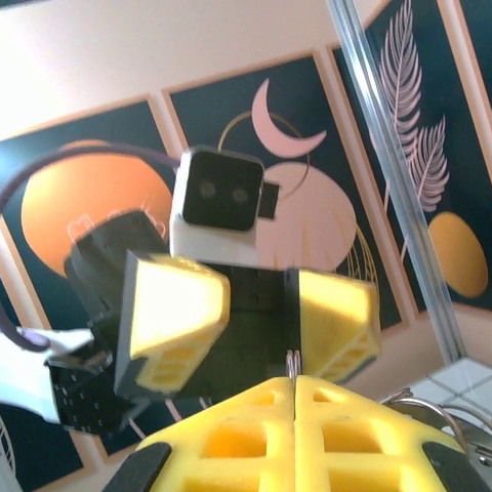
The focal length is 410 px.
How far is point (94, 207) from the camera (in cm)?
74.4
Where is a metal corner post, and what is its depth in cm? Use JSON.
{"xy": [356, 50], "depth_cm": 83.4}
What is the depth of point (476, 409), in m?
0.69
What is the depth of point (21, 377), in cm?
30.9
